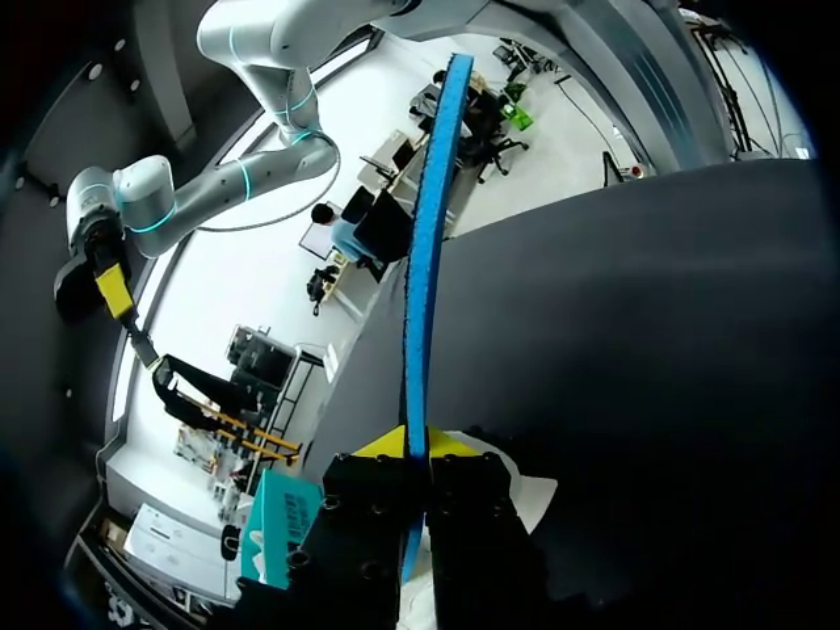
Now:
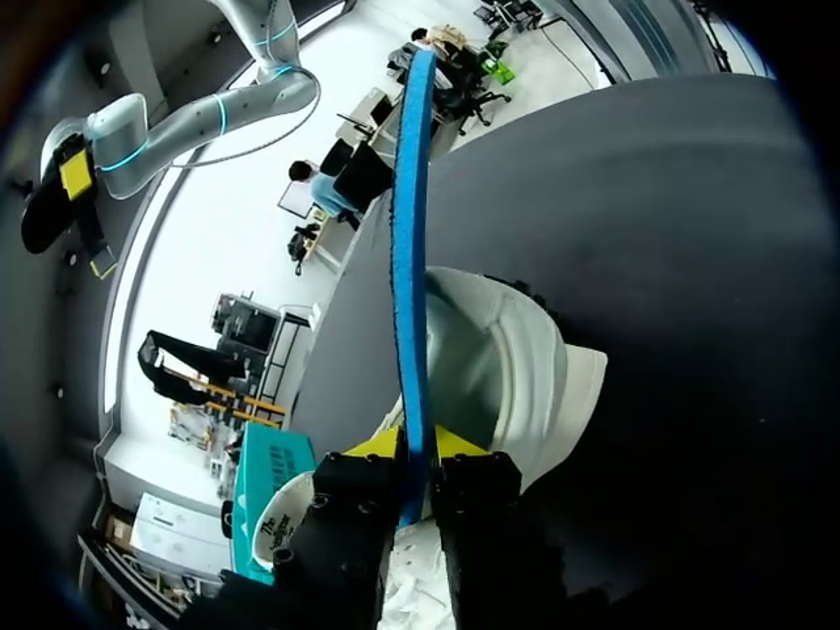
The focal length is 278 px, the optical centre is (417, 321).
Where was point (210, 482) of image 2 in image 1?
[212, 504]
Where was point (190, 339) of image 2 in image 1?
[205, 368]
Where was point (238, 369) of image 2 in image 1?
[250, 402]
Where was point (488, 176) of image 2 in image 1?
[494, 278]
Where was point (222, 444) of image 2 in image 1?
[228, 469]
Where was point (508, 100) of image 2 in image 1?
[526, 148]
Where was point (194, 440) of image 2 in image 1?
[200, 462]
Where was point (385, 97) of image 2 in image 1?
[407, 141]
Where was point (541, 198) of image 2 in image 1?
[535, 319]
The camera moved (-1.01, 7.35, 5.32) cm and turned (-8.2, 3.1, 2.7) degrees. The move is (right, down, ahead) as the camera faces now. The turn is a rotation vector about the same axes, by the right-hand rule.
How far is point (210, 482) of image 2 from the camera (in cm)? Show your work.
Match in image 1: (212, 504)
Lens distortion: too large to triangulate
Estimated depth ≈ 219.5 cm
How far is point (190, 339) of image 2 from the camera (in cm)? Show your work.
Match in image 1: (205, 368)
Lens distortion: too large to triangulate
Estimated depth ≈ 217.5 cm
